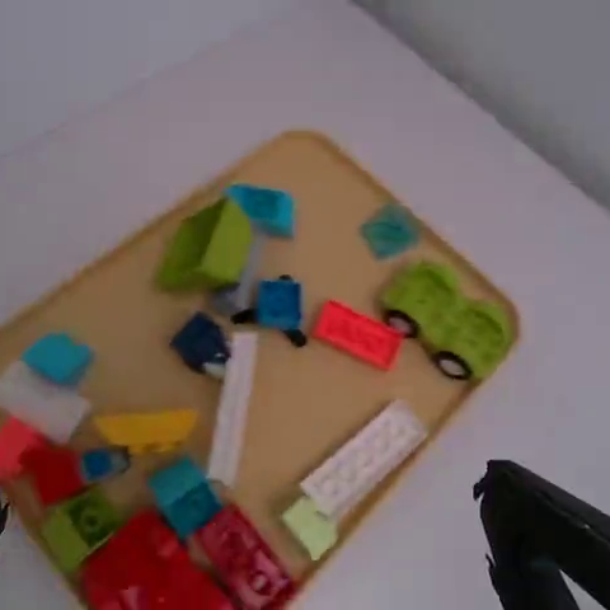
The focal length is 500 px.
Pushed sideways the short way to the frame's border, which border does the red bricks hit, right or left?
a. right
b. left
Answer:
b
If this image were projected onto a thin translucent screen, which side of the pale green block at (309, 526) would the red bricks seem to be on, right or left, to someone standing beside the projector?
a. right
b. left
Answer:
b
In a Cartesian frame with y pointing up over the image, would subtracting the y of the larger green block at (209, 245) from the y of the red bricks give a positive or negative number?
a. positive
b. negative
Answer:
b
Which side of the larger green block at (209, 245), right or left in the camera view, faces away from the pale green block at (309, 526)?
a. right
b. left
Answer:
b
